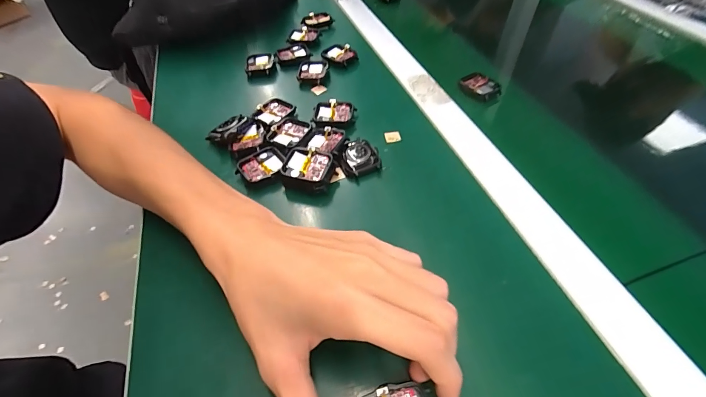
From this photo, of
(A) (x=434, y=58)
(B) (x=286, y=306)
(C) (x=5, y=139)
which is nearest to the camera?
(B) (x=286, y=306)

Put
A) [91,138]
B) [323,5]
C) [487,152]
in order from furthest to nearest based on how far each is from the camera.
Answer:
[323,5] > [487,152] > [91,138]

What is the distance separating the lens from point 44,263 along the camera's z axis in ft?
3.793

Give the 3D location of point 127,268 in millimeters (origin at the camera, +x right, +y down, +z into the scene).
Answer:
(-761, 236, 1142)

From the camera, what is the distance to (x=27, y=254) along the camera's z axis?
1.168m

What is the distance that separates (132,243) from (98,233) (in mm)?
141

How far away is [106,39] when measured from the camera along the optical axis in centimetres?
86.5

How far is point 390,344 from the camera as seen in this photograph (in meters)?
0.168

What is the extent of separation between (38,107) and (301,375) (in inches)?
11.64

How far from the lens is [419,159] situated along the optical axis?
0.340 meters

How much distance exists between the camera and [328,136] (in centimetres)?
34.7

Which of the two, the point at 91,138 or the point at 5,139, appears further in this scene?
the point at 91,138

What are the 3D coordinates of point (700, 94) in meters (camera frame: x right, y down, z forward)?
(0.923, -0.276, 0.900)

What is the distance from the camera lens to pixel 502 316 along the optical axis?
237mm

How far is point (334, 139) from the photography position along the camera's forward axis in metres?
0.342

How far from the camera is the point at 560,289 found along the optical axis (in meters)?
0.245

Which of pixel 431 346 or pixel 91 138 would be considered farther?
pixel 91 138

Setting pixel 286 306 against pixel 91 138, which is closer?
pixel 286 306

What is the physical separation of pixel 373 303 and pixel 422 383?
0.072 m

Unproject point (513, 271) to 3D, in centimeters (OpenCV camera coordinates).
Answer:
(12.1, 5.5, 25.6)

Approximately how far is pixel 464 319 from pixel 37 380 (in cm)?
42.7

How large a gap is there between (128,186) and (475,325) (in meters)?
0.284

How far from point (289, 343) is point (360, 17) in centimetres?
57.8
